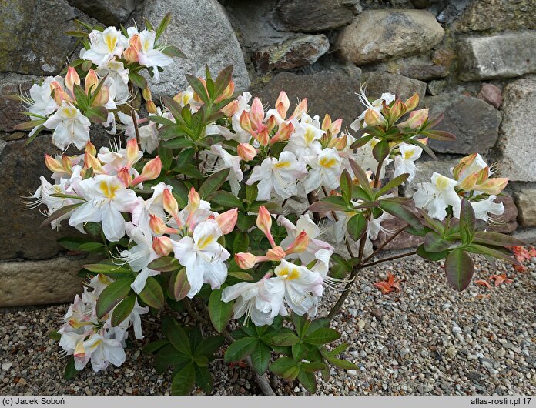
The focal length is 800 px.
[request] What size is the pale orange bud near <415, 119> along its longest edge?
[reply] At full length, the pale orange bud near <415, 119> measures close to 0.037m.
[request] Can the hand, opened 0.03m, get around the green leaf near <467, 222>?
[reply] yes
[request] Is the white flower near <202, 256> more than 0.029m in width?
[reply] yes
[request] Report the point-to-point distance between the green leaf near <467, 222> and the pale orange bud near <415, 119>.
[reply] The straight-line distance between the green leaf near <467, 222> and the pale orange bud near <415, 119> is 0.135m.
[request] Which of the pale orange bud near <415, 119> and the white flower near <202, 256> is the camera farther from?
[reply] Of the pale orange bud near <415, 119> and the white flower near <202, 256>, the more remote from the camera is the pale orange bud.
